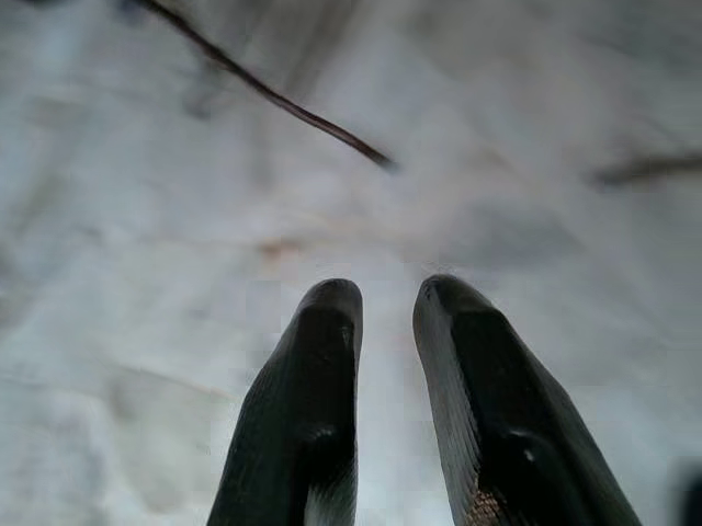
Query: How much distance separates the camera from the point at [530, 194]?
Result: 82.0 centimeters
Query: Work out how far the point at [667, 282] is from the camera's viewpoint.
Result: 77.0 centimeters
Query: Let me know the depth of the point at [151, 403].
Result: 103.2 centimeters
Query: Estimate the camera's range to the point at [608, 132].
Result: 80.9 centimeters
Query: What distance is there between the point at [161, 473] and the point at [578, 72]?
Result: 117.2 centimeters
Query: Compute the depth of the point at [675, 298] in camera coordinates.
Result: 76.5 centimeters
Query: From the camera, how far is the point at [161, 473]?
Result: 94.3 centimeters
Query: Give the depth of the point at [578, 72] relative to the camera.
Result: 84.6 centimeters
